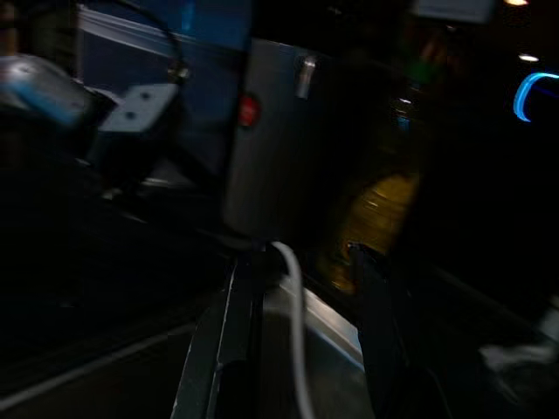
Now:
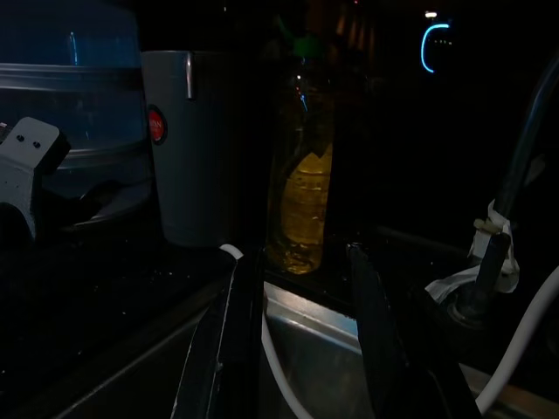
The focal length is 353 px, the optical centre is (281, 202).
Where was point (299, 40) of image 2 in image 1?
[416, 63]
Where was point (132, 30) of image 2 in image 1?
[245, 14]
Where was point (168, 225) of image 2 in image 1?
[229, 208]
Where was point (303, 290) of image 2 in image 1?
[345, 310]
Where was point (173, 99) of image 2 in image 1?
[272, 90]
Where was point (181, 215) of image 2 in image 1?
[245, 202]
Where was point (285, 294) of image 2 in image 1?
[326, 309]
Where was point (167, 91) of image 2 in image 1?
[268, 81]
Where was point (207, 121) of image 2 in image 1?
[298, 120]
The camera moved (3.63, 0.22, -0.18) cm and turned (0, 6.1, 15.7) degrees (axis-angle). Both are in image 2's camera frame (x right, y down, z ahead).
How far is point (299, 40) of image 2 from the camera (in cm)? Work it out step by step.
In image 1: (416, 63)
Lens distortion: small
With the camera's turn undone = (416, 63) rotated by (0, -6.1, -15.7) degrees = (334, 41)
Disparity in x = 334 - 299 = 35 px
Pixels from centre = 334 - 281 = 53 px
Depth = (focal length · move right - pixels from centre · move ahead) / disparity = (353 · 3.63 - 53 · (-0.18)) / 35 = (1281.39 - (-9.54)) / 35 = 1290.93 / 35 = 36.9 cm
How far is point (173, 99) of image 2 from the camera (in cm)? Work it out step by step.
In image 1: (272, 90)
Lens distortion: small
With the camera's turn undone = (272, 90) rotated by (0, -6.1, -15.7) degrees = (204, 100)
Disparity in x = 204 - 173 = 31 px
Pixels from centre = 204 - 281 = -77 px
Depth = (focal length · move right - pixels from centre · move ahead) / disparity = (353 · 3.63 - (-77) · (-0.18)) / 31 = (1281.39 - 13.86) / 31 = 1267.53 / 31 = 40.9 cm
